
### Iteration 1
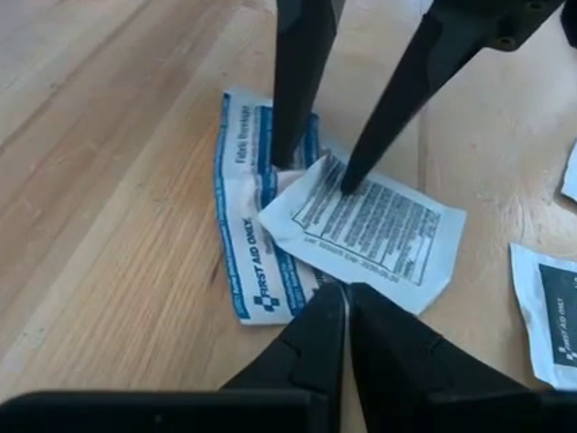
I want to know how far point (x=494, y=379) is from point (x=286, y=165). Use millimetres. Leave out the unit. 97
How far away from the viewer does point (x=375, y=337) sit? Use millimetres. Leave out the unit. 78
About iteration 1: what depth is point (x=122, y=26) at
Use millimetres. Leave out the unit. 174
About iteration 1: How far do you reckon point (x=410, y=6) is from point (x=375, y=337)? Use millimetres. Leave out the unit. 225

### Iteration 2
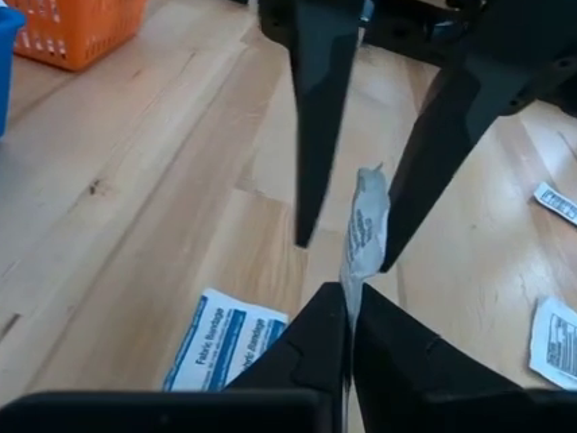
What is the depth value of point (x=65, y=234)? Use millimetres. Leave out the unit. 185
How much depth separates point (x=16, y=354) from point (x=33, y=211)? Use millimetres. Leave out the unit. 47
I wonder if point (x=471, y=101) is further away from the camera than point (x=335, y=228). no

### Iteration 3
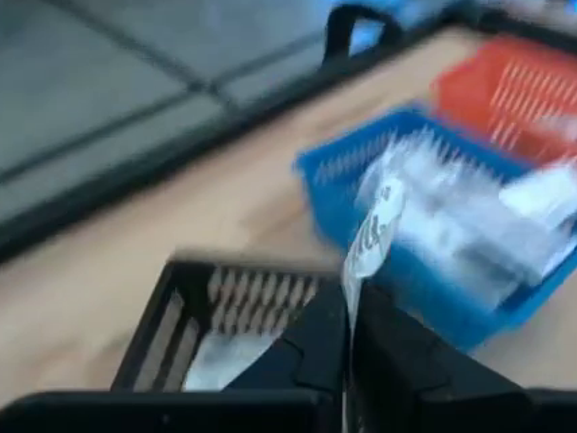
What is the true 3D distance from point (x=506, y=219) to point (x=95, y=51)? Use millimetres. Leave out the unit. 2775
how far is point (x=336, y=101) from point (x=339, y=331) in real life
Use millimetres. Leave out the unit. 395
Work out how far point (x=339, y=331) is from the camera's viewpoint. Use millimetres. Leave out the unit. 77
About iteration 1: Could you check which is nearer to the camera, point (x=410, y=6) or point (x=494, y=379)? point (x=494, y=379)
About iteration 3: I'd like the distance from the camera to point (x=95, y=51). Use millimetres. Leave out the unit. 2549

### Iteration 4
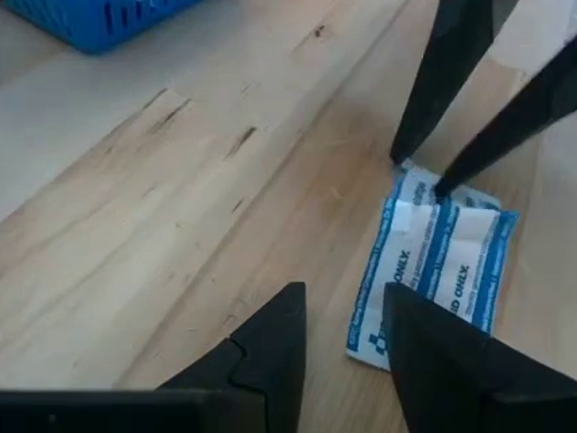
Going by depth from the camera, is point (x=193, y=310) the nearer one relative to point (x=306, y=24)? yes
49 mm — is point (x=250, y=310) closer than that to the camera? no
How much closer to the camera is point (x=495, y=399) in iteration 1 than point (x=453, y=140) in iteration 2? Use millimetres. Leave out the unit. 81
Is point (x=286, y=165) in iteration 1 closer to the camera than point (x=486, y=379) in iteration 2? no

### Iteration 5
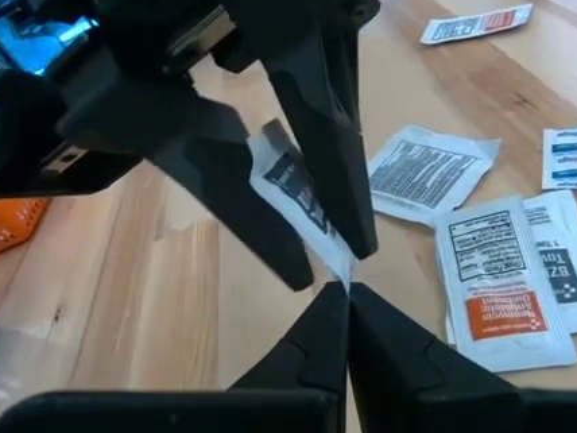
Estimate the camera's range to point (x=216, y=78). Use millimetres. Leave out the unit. 412
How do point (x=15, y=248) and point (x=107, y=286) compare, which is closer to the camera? point (x=107, y=286)
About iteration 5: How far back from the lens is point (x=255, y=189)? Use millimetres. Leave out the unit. 124
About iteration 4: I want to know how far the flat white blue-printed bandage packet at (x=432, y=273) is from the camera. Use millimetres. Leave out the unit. 125
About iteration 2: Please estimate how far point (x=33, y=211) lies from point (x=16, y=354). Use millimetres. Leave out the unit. 70
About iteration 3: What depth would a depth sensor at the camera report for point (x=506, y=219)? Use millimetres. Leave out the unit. 238
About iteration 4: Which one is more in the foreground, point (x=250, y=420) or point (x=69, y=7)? point (x=250, y=420)
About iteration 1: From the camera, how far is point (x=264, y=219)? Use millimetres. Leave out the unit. 127
